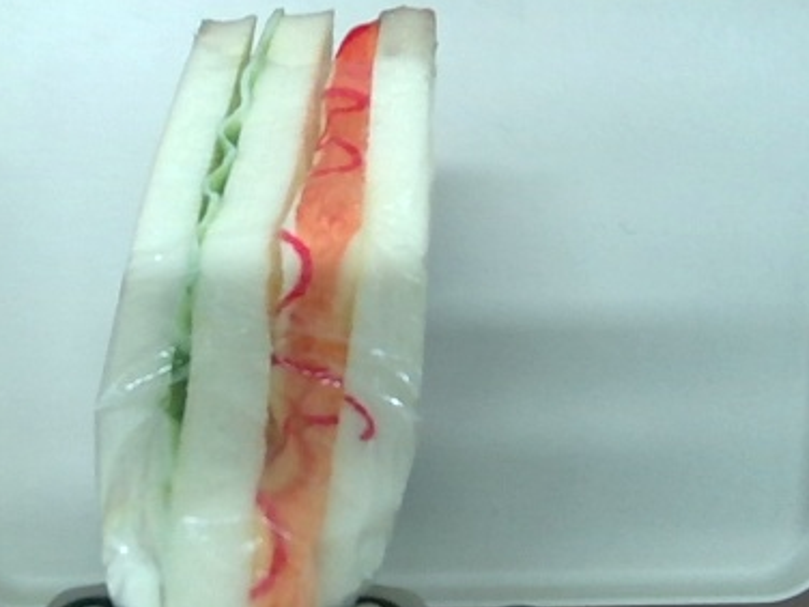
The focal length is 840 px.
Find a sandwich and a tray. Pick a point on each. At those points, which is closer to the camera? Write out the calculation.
Sandwich: pixel (259, 392), depth: about 11.0 cm
Tray: pixel (661, 117), depth: about 33.2 cm
Comparison: 11.0 < 33.2
Closer to the camera: sandwich
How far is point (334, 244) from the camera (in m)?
0.120
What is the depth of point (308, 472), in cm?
10.9
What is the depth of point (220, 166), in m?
0.132
